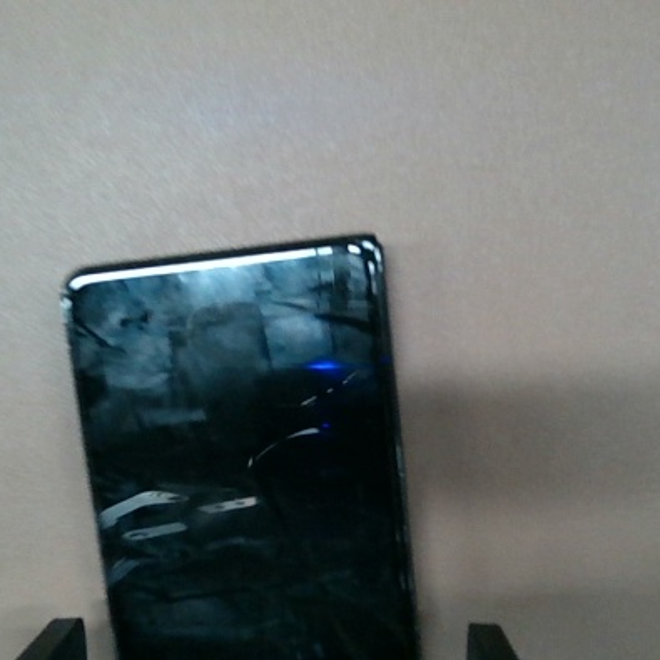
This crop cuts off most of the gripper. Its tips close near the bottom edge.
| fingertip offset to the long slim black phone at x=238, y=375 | Left by 9 mm / up by 68 mm / back by 12 mm |
